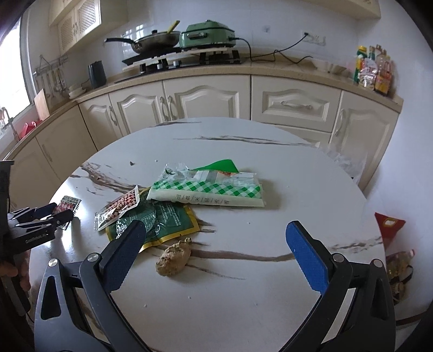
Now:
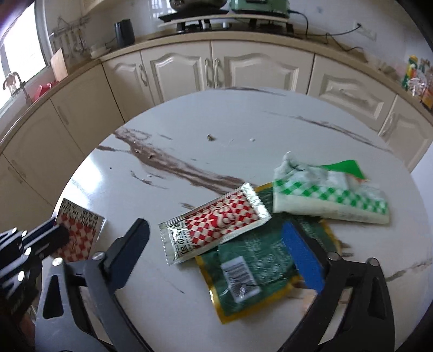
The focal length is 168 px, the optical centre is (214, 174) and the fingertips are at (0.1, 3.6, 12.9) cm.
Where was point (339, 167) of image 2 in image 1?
[209, 167]
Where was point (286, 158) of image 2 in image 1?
[165, 168]
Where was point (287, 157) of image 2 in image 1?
[165, 167]
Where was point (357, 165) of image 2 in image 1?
[233, 163]
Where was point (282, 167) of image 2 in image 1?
[162, 174]
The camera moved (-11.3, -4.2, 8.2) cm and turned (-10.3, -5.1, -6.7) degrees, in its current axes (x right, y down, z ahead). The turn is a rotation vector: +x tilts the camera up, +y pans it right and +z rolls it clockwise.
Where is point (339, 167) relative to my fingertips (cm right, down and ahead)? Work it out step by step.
Match in image 1: (209, 167)
Lens distortion: too large to triangulate
Estimated depth: about 13.7 cm
Right of the camera: about 12.8 cm
Down from the camera: about -0.7 cm
From the fingertips = (right, down, depth) - fingertips = (12.8, -0.7, 13.7) - (0.1, 3.6, 12.9) = (12.7, -4.3, 0.8) cm
Is that point where the fingertips would close? no
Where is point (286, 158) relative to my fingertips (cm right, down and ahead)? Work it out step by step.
Match in image 1: (165, 168)
Lens distortion: too large to triangulate
Estimated depth: about 15.1 cm
Right of the camera: about 6.9 cm
Down from the camera: about -1.5 cm
From the fingertips = (right, down, depth) - fingertips = (6.9, -1.5, 15.1) - (0.1, 3.6, 12.9) = (6.8, -5.1, 2.2) cm
Is that point where the fingertips would close? no
